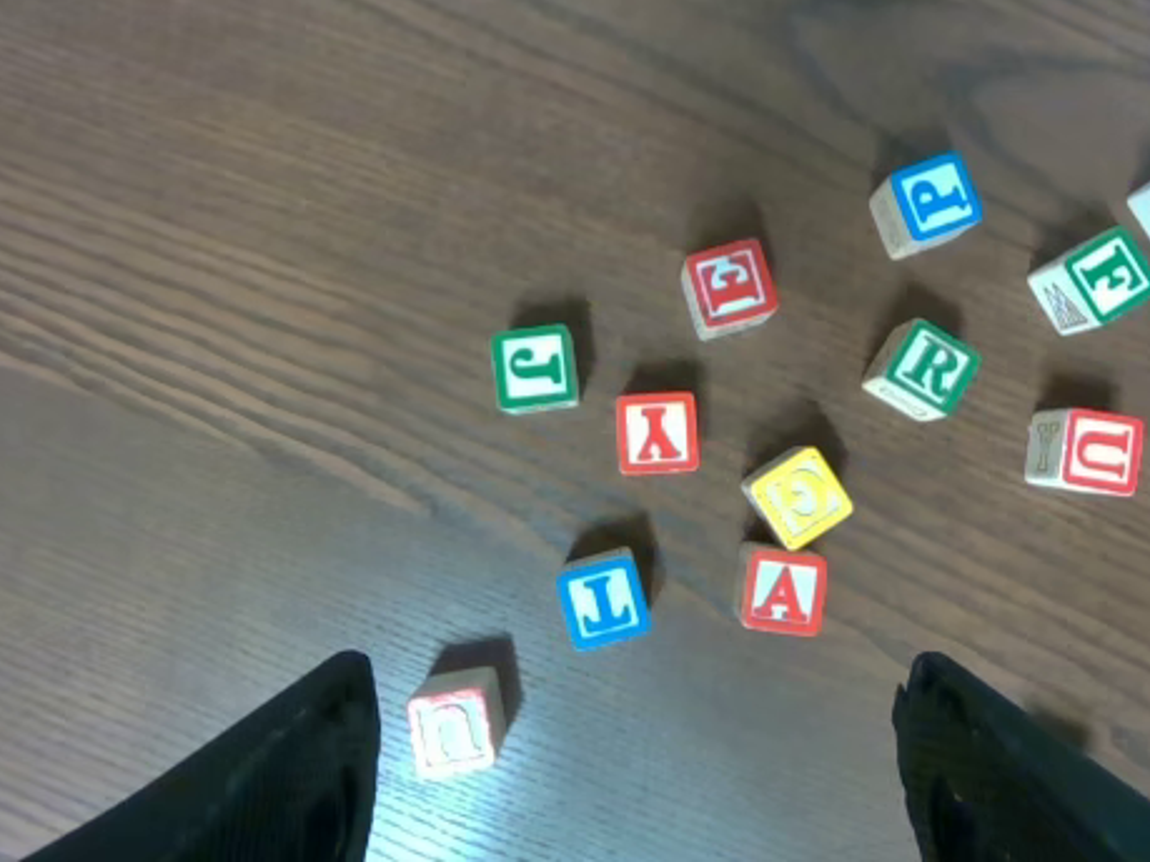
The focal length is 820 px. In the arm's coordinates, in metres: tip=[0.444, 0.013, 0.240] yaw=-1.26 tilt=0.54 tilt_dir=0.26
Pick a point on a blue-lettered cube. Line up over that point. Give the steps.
Blue-lettered cube: at (602, 585)
Going straight down, the gripper lands at: (611, 538)
Offset right in the picture ≈ -0.003 m
Offset up in the picture ≈ -0.015 m
Picture right, in the arm's axes = (cos(yaw), sin(yaw)) = (cos(-1.26), sin(-1.26)) = (0.306, -0.952)
Picture up, in the arm's axes = (-sin(yaw), cos(yaw)) = (0.952, 0.306)
Move = offset right · picture right + offset up · picture up = -0.003 · (0.306, -0.952) + (-0.015) · (0.952, 0.306) = (-0.015, -0.002) m
Target = tip + move = (0.444, 0.013) + (-0.015, -0.002) = (0.429, 0.011) m
Length of the move = √((-0.015)² + (-0.002)²) = 0.015 m
Lined up before the move (within 0.02 m)? 0.015 < 0.02, so yes
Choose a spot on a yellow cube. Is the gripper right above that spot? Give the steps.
Yellow cube: at (795, 494)
Going straight down, the gripper lands at: (611, 538)
Offset right in the picture ≈ 0.070 m
Offset up in the picture ≈ 0.019 m
Picture right, in the arm's axes = (cos(yaw), sin(yaw)) = (cos(-1.26), sin(-1.26)) = (0.306, -0.952)
Picture up, in the arm's axes = (-sin(yaw), cos(yaw)) = (0.952, 0.306)
Move = offset right · picture right + offset up · picture up = 0.070 · (0.306, -0.952) + 0.019 · (0.952, 0.306) = (0.040, -0.061) m
Target = tip + move = (0.444, 0.013) + (0.040, -0.061) = (0.484, -0.048) m
Length of the move = √(0.040² + (-0.061)²) = 0.073 m
Lined up (within 0.02 m)? 0.073 ≥ 0.02, so no
